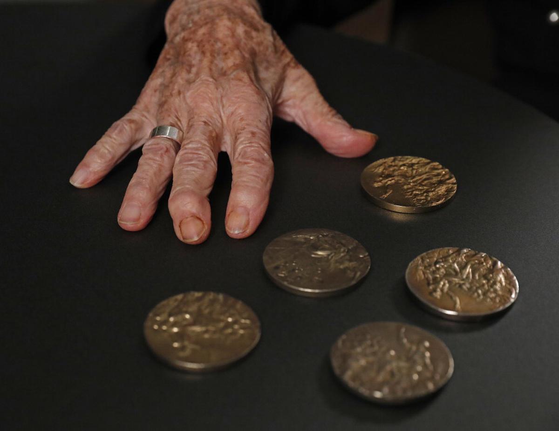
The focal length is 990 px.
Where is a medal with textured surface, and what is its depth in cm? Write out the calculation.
Location: (391, 361)
Opposite edges: (330, 356), (453, 367)
Size in pixels = √((453 − 330)² + (367 − 356)²) = 123 px
Physical size ≈ 5.1 cm
Distance = focal length × physical size / size in pixels = 990 × 5.1 / 123 = 41.0 cm
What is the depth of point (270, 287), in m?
0.450
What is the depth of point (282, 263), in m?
0.456
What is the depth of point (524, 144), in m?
0.561
